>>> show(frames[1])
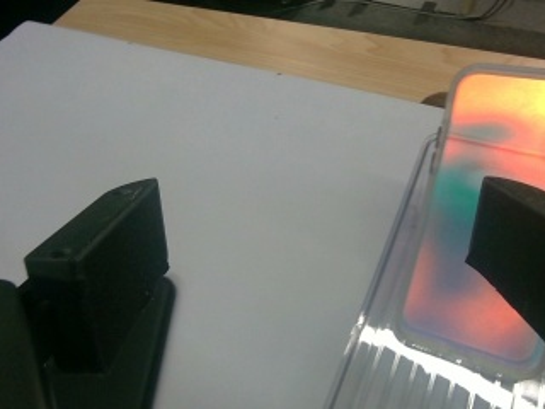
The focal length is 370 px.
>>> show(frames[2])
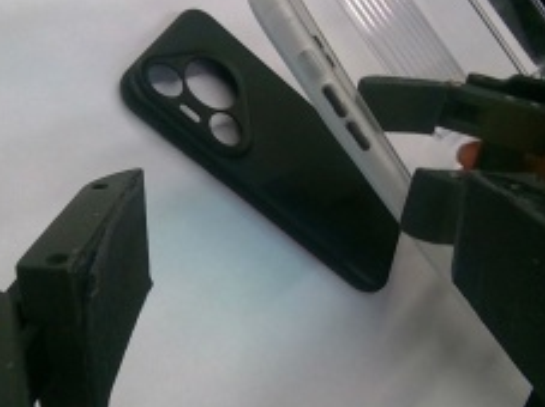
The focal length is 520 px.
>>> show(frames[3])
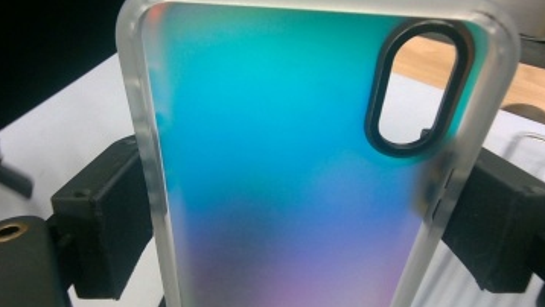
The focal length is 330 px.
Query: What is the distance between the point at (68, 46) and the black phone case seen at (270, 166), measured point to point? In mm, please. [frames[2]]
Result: 107 mm.
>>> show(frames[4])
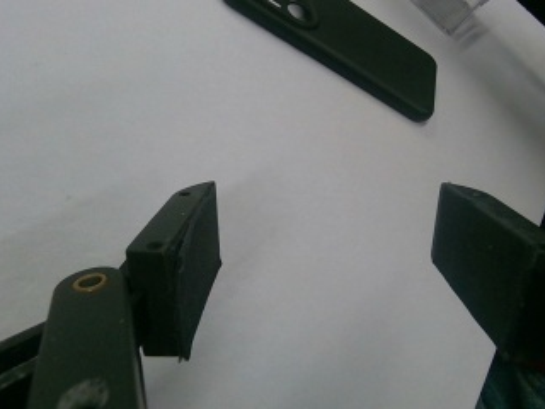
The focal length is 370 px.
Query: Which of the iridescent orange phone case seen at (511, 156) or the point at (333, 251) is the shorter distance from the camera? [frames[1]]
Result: The iridescent orange phone case seen at (511, 156).
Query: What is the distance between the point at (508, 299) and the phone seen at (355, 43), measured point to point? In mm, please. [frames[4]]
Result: 221 mm.
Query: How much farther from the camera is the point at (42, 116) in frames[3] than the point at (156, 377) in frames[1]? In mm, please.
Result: 263 mm.
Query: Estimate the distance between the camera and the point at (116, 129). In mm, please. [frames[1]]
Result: 361 mm.
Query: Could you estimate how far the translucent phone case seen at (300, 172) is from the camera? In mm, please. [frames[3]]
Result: 82 mm.
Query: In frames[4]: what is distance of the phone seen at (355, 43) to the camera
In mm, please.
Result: 253 mm.
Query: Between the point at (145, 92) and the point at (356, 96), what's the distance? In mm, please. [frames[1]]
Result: 213 mm.
